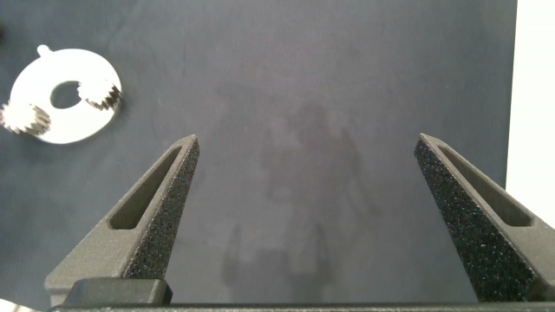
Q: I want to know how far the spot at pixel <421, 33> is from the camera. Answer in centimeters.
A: 46.1 cm
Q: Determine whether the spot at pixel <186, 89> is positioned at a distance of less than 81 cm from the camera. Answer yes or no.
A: Yes
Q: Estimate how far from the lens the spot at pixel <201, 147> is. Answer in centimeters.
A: 38.6 cm
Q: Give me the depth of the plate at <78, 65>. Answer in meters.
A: 0.403 m
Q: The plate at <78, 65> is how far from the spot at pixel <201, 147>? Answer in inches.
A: 8.7 in
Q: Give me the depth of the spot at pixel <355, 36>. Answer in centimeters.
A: 45.2 cm
